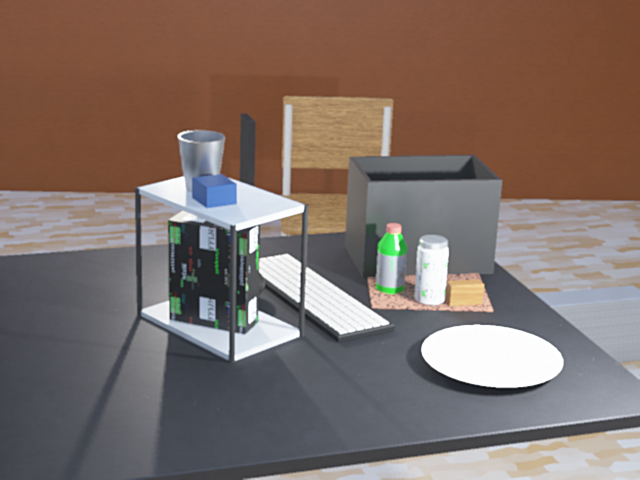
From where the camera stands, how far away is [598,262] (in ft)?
17.36

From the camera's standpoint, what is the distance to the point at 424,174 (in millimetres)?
2706

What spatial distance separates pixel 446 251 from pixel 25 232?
133.95 inches

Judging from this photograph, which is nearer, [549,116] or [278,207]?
[278,207]

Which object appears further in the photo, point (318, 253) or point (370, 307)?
point (318, 253)

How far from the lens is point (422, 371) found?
213.6cm

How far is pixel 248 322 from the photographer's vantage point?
88.06 inches

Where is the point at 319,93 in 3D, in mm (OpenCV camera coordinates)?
(-3, -739, 5872)

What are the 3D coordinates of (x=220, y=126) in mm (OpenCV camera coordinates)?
(-504, -575, 5898)

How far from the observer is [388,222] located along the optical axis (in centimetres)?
252.3

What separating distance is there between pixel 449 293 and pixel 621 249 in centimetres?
325.5

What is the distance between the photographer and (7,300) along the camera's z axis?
93.33 inches

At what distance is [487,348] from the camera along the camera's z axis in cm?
223.1

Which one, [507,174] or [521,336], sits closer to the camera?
[521,336]

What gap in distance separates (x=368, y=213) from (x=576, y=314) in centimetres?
188.1

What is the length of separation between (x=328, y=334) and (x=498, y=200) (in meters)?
0.54

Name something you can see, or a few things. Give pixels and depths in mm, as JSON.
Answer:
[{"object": "jar", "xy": [431, 270], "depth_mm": 2389}, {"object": "bottle", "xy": [391, 261], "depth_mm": 2449}]

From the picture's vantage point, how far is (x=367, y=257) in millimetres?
2543
